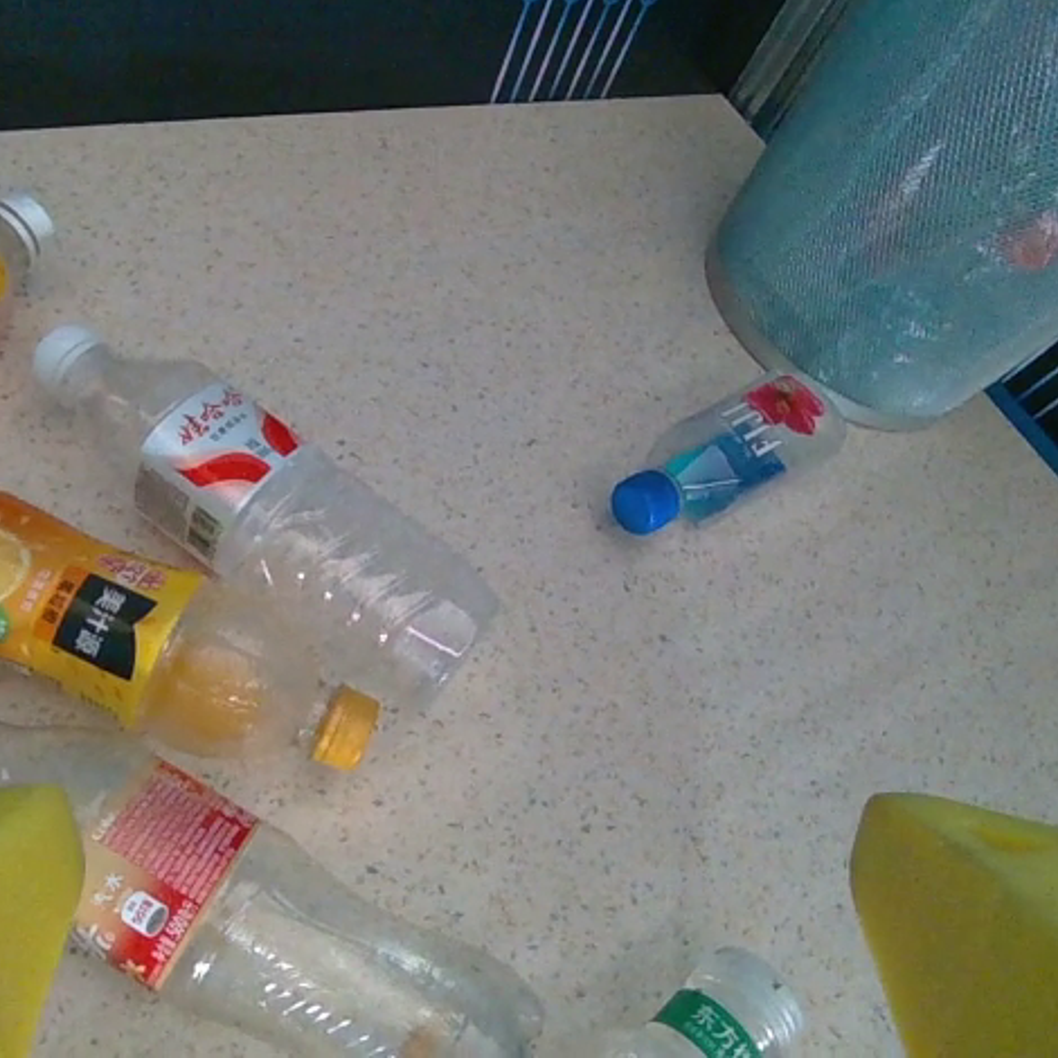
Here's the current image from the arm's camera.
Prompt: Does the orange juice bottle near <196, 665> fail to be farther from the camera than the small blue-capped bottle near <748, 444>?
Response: Yes

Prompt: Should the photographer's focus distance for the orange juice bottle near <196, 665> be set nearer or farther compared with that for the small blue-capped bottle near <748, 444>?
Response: Nearer

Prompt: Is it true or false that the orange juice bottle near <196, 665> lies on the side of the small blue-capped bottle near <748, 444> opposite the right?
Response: True

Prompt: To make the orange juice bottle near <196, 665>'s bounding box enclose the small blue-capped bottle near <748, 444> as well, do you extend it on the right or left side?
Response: Right

